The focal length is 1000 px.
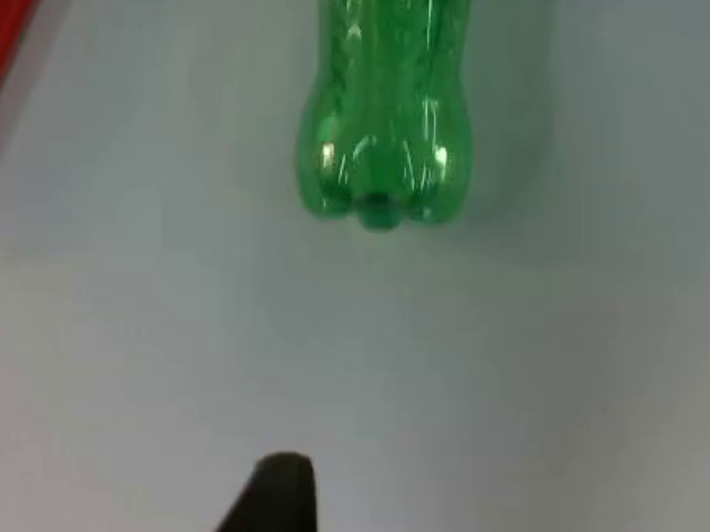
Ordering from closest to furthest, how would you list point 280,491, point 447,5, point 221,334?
point 280,491
point 447,5
point 221,334

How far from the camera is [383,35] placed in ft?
1.087

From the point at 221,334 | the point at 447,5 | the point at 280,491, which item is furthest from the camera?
the point at 221,334

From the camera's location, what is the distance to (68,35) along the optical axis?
15.43 inches

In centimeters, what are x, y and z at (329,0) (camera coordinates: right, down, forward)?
(-0.9, -9.4, 35.2)

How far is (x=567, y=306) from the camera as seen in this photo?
0.371 meters

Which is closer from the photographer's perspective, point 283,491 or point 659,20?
point 283,491

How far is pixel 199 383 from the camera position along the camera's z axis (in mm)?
370

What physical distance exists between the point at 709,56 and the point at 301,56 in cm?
15.6

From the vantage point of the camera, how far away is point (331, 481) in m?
0.363

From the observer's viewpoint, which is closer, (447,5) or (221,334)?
(447,5)

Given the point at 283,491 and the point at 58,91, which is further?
the point at 58,91

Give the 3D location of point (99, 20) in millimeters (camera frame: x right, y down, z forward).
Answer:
(-100, -96, 393)

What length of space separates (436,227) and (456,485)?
0.311 ft

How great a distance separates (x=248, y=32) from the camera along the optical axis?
390mm

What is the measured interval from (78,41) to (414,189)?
15.2cm

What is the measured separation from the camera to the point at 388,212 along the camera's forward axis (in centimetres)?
34.6

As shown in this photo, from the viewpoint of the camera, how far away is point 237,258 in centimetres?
37.6

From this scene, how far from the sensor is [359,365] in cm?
36.9

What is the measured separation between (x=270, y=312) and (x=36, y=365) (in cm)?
8.8

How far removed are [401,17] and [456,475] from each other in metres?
0.163

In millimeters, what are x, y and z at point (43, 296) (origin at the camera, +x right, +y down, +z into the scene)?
(-116, 11, 376)

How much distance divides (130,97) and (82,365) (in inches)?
4.09
